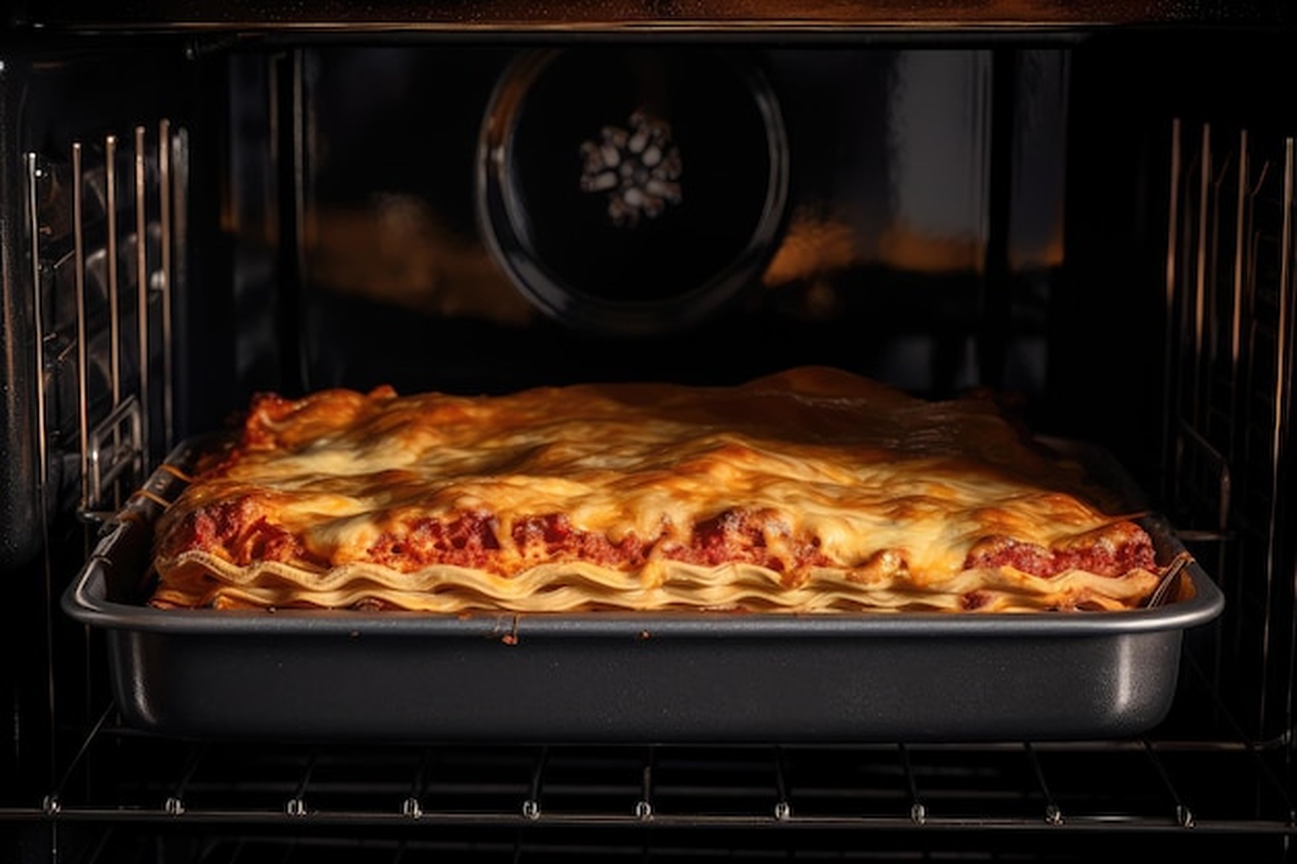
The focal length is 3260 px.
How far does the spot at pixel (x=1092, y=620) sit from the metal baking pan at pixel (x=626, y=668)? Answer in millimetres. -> 144
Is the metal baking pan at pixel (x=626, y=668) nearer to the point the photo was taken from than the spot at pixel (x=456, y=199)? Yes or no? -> Yes.
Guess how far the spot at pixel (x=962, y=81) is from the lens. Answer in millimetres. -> 1232
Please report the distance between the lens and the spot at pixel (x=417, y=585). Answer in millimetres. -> 1012
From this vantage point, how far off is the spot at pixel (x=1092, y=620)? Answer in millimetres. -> 994
